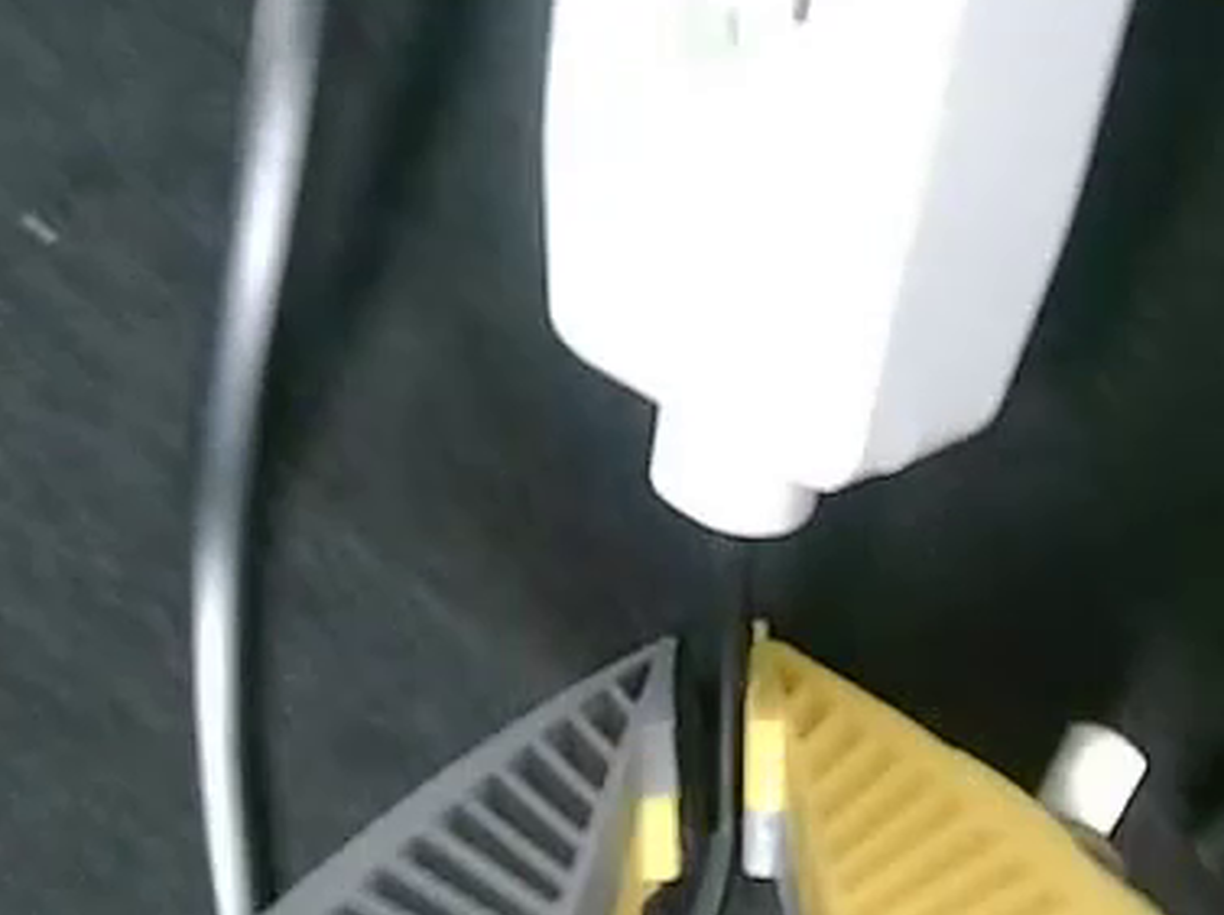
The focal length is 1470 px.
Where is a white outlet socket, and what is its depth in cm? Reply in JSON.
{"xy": [845, 56], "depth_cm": 8.0}
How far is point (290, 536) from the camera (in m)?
0.11
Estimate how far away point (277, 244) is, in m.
0.10
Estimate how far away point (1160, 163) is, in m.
0.10
